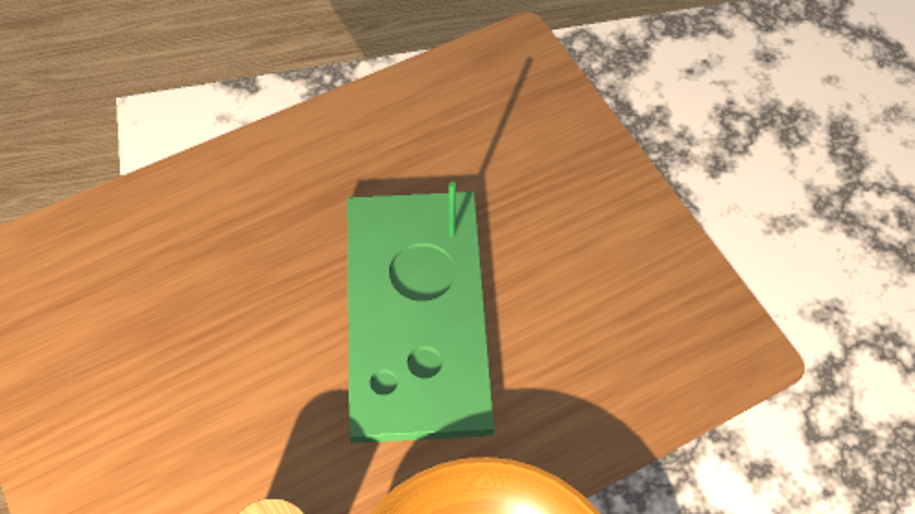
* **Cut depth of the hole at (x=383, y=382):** 6 millimetres
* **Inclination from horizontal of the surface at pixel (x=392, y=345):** 0 degrees
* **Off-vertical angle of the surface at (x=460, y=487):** 39 degrees
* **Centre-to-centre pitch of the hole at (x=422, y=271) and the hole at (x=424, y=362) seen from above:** 66 millimetres
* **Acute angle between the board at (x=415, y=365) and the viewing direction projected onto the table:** 5 degrees
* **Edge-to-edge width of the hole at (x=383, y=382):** 18 millimetres
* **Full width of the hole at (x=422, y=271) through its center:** 45 millimetres
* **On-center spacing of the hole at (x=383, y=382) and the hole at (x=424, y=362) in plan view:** 29 millimetres
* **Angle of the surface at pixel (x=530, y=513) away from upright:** 51 degrees
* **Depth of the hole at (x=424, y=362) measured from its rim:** 7 millimetres
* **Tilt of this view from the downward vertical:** 29 degrees
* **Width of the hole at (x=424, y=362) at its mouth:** 23 millimetres
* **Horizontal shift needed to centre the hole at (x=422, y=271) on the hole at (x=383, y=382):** 83 millimetres
